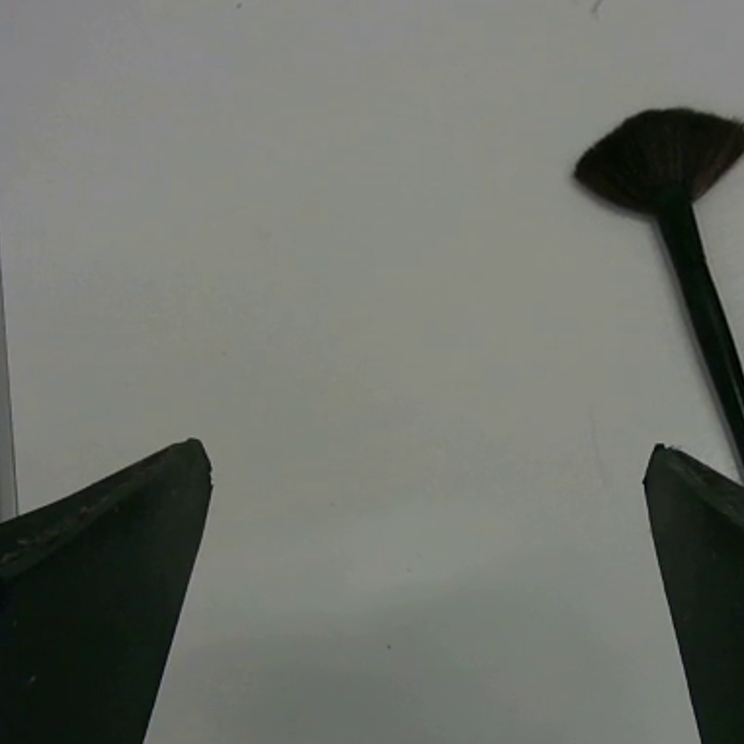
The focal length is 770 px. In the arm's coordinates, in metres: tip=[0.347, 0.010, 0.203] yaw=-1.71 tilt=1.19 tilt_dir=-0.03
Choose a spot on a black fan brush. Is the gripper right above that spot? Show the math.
Black fan brush: at (668, 161)
Where the gripper would land: (556, 542)
Error right in the image ≈ 0.061 m
Error up in the image ≈ 0.168 m
Image right, in the arm's axes = (cos(yaw), sin(yaw)) = (cos(-1.71), sin(-1.71)) = (-0.139, -0.990)
Image up, in the arm's axes = (-sin(yaw), cos(yaw)) = (0.990, -0.139)
Move = error right · image right + error up · image up = 0.061 · (-0.139, -0.990) + 0.168 · (0.990, -0.139) = (0.158, -0.084) m
New position = tip + move = (0.347, 0.010) + (0.158, -0.084) = (0.505, -0.074) m
Length of the move = √(0.158² + (-0.084)²) = 0.179 m
Lined up (within 0.02 m)? 0.179 ≥ 0.02, so no
